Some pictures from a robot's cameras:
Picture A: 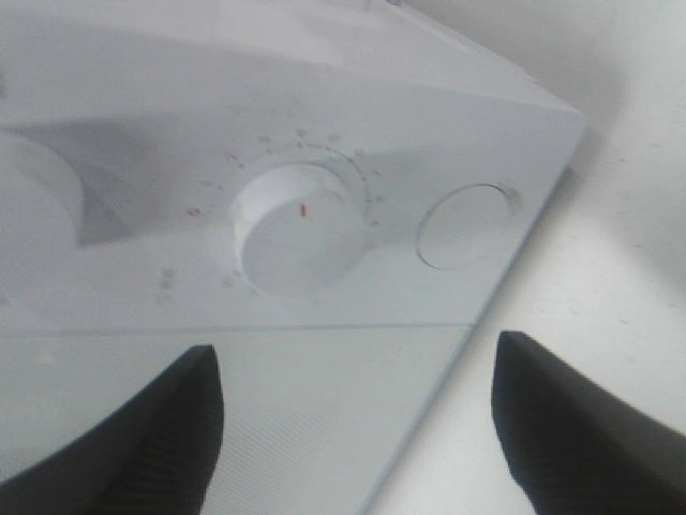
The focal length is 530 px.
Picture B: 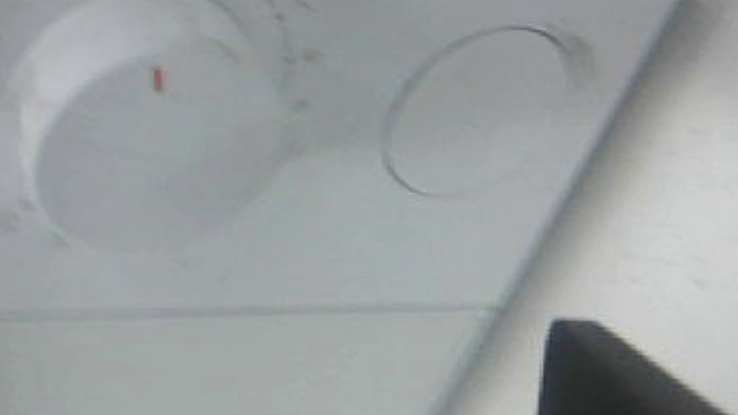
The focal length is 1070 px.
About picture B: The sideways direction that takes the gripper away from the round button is left.
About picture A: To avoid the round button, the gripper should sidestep left.
